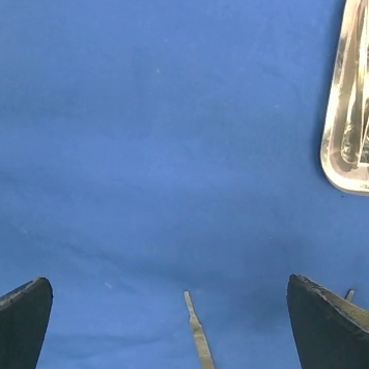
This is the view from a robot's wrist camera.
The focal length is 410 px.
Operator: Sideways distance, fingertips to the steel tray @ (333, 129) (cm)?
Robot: Just about 11.6 cm right.
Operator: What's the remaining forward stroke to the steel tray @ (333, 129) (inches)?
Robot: 6.7 in forward.
